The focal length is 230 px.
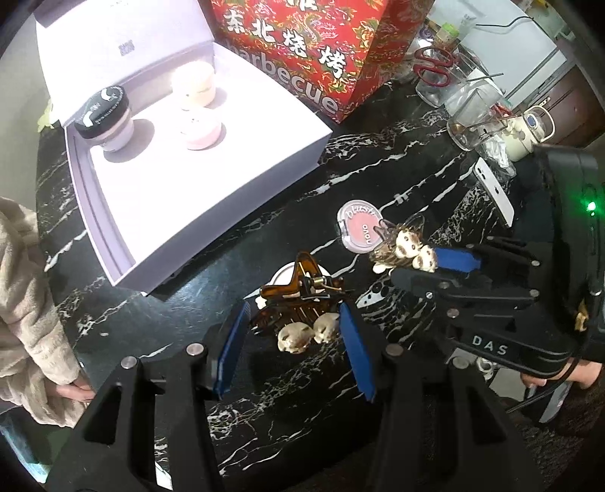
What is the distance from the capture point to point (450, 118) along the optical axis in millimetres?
326

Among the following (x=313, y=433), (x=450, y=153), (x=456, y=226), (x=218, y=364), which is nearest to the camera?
(x=218, y=364)

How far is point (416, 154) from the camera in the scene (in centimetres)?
29.2

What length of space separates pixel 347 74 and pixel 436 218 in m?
0.209

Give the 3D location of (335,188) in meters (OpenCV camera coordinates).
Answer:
(0.043, -0.059, 0.246)

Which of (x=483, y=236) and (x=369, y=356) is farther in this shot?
(x=483, y=236)

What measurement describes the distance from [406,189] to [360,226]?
100mm

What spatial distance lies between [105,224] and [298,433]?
0.275 metres

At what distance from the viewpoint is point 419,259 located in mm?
141

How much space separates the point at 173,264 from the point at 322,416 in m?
0.200

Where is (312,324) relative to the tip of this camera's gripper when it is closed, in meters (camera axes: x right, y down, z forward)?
(0.009, 0.009, -0.009)

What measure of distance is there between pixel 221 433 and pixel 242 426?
2.3cm

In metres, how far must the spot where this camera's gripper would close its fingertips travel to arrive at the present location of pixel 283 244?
0.094

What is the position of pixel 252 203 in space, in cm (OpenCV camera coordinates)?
(-3.8, -3.5, 20.4)

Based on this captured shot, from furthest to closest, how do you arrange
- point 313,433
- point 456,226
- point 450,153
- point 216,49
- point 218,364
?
point 450,153, point 456,226, point 216,49, point 313,433, point 218,364

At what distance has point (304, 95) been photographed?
26.7 cm

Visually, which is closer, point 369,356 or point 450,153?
point 369,356

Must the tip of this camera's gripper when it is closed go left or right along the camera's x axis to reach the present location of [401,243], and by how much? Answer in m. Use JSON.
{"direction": "right", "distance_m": 0.071}

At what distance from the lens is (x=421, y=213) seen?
264 millimetres

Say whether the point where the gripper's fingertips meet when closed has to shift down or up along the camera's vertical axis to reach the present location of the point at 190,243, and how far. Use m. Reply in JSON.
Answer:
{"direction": "up", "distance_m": 0.035}

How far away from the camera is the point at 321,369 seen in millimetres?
195

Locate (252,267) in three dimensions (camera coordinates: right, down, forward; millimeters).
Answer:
(-39, 22, 207)

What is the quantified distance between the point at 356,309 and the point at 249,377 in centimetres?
13.4

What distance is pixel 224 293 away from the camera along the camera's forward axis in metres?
0.196

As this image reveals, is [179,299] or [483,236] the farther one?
[483,236]

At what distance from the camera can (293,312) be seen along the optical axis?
12.3 centimetres

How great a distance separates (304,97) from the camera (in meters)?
0.271
